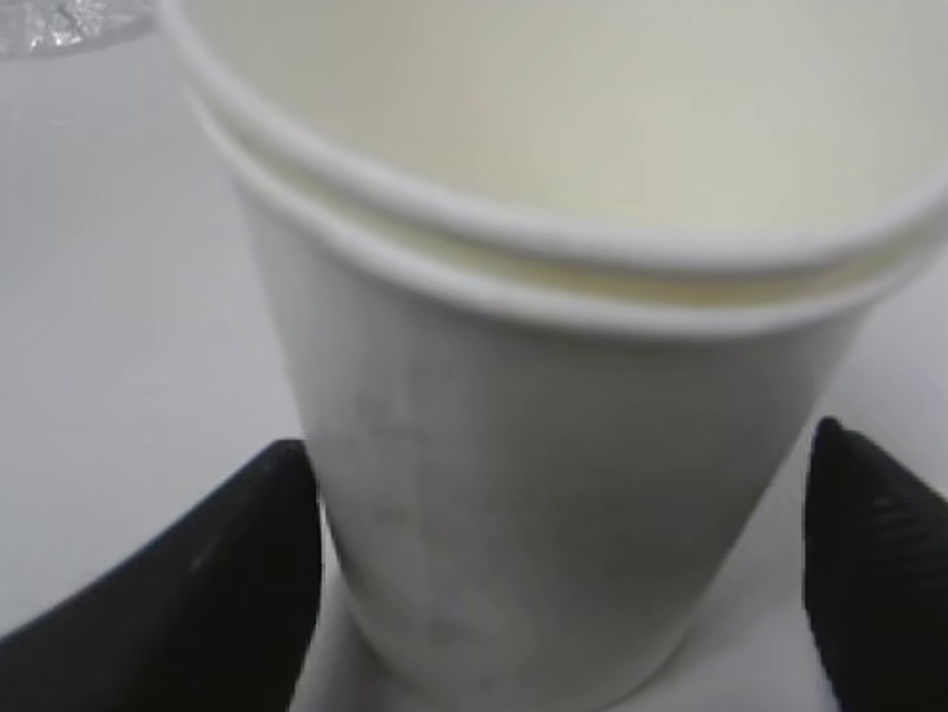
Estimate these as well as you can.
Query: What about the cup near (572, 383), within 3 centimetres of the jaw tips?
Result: no
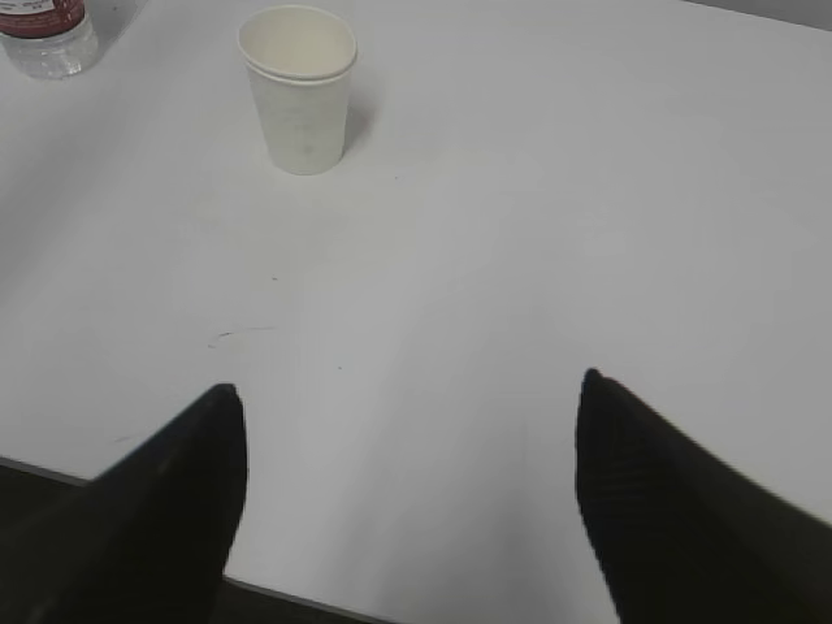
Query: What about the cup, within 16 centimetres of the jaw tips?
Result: no
